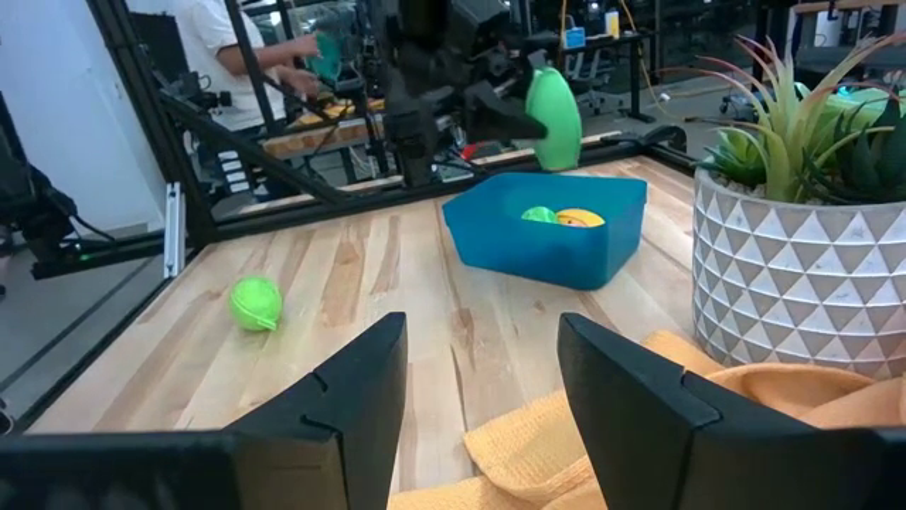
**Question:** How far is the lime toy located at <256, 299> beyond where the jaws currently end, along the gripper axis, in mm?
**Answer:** 316 millimetres

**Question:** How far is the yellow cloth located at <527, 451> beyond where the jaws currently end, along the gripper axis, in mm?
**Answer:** 115 millimetres

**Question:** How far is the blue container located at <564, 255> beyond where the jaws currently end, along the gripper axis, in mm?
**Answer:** 292 millimetres

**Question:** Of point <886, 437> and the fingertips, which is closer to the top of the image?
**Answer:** the fingertips

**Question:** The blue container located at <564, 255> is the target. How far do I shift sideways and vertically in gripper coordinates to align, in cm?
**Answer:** right 9.1 centimetres and down 9.1 centimetres

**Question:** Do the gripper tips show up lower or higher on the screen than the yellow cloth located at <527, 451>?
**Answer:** higher

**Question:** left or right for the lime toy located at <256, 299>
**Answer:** left

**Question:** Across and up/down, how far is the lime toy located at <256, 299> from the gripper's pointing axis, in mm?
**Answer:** left 204 millimetres and down 147 millimetres

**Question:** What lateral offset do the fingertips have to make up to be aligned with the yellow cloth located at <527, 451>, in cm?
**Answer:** right 3.4 centimetres

